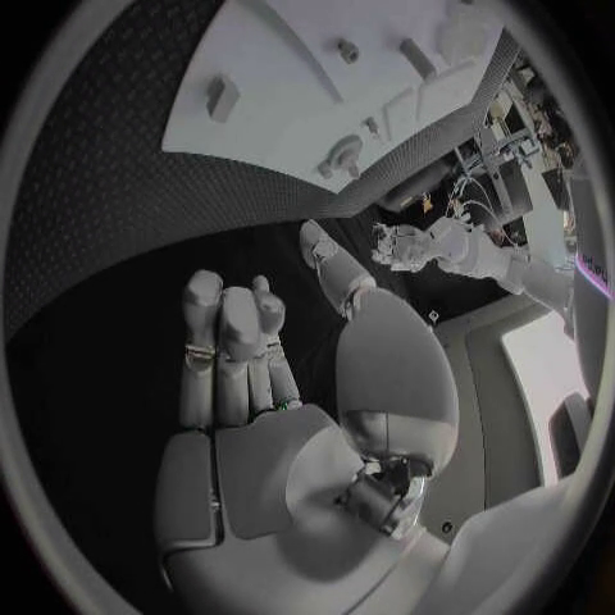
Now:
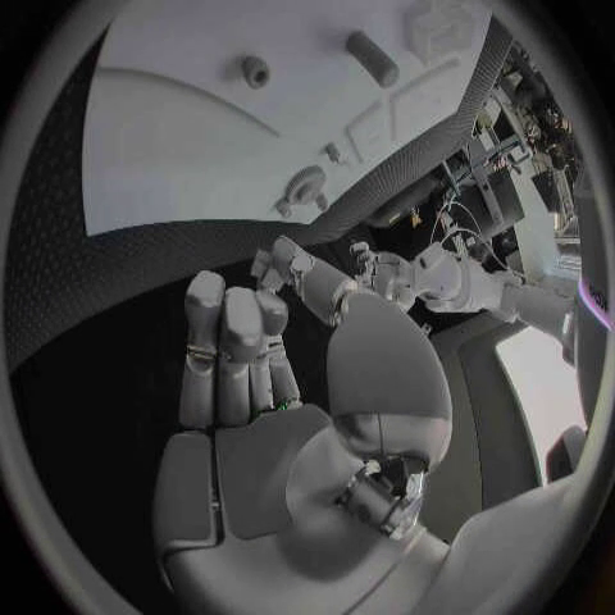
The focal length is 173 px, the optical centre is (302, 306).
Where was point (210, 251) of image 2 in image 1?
[255, 204]
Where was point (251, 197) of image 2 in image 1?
[303, 154]
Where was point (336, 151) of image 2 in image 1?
[374, 124]
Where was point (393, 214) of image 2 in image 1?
[406, 198]
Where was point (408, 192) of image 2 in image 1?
[421, 176]
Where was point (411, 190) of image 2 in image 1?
[424, 174]
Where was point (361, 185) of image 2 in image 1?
[385, 160]
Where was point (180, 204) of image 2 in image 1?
[250, 143]
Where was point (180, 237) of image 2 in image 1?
[236, 180]
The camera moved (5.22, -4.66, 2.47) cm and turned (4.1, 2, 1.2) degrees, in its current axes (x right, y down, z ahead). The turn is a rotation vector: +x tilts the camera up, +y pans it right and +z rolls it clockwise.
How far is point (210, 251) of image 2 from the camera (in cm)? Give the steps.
In image 1: (255, 204)
Lens distortion: too large to triangulate
Depth by eye ≈ 24.1 cm
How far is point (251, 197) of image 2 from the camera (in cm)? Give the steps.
In image 1: (303, 154)
Lens distortion: too large to triangulate
Depth by eye ≈ 19.1 cm
